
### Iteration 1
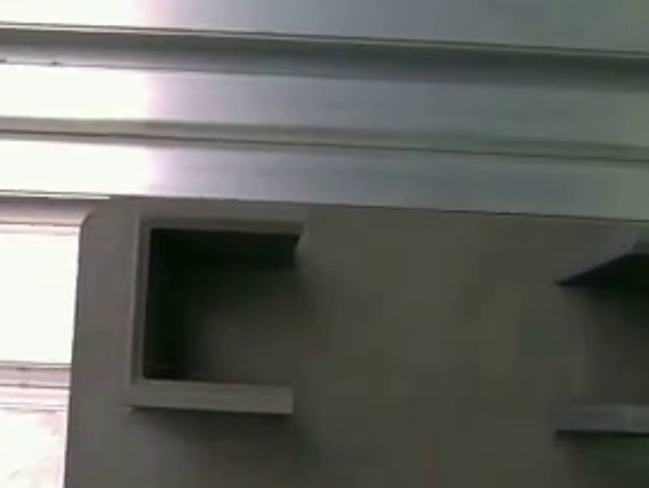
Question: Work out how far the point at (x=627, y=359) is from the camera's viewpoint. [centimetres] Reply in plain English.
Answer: Roughly 21.4 centimetres from the viewpoint.

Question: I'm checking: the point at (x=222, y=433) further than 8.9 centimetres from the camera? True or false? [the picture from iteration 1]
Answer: true


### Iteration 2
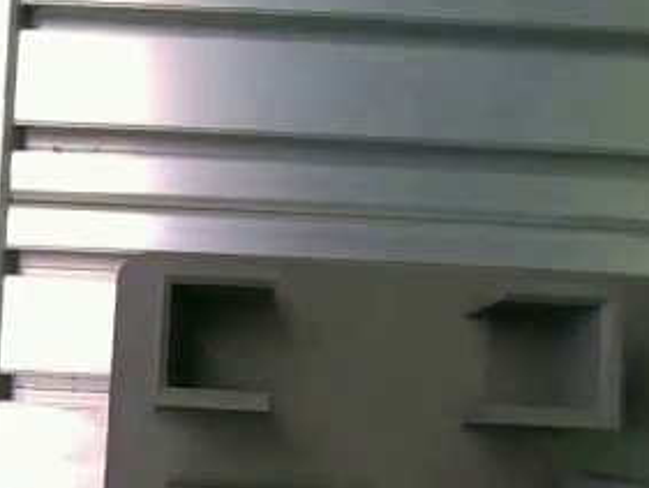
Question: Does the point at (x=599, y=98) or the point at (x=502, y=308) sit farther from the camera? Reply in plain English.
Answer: The point at (x=599, y=98), it's more distant.

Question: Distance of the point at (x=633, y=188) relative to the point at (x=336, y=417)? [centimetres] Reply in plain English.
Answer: approx 12.2 centimetres

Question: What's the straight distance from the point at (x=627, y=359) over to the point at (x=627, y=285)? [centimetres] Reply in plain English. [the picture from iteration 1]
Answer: approx 1.7 centimetres

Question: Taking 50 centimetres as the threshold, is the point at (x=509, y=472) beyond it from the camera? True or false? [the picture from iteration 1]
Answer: false

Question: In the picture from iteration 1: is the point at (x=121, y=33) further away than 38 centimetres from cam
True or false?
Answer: false

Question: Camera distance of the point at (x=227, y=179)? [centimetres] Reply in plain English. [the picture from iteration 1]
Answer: The point at (x=227, y=179) sits about 21.9 centimetres away.

